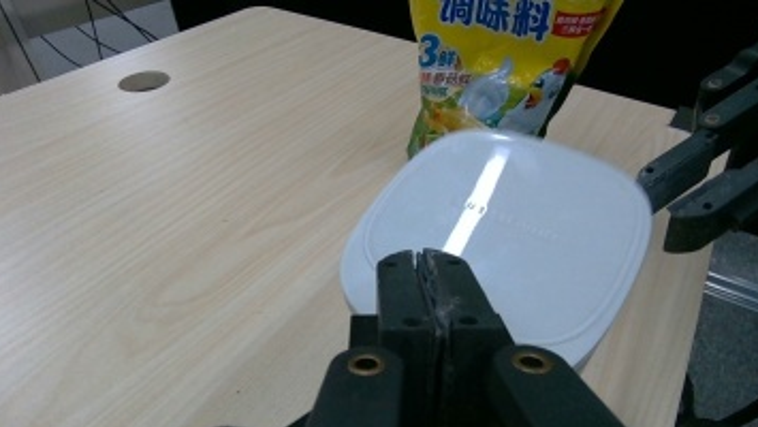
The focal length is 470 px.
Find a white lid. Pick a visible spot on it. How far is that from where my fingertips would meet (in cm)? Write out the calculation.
Where the fingertips would meet: pixel (421, 287), depth ≈ 11.4 cm
White lid: pixel (500, 197), depth ≈ 15.0 cm
Ahead = object depth - fingertip depth = 15.0 - 11.4 = 3.6 cm
Right of the fingertips ≈ 2.9 cm
Down from the fingertips ≈ -2.7 cm
Distance = √(ahead² + right² + down²) = √(3.6² + 2.9² + (-2.7)²) = 5.4 cm
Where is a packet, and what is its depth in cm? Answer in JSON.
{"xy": [507, 48], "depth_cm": 28.1}
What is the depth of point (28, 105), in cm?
42.9
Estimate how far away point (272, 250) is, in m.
0.299
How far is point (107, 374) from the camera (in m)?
0.233
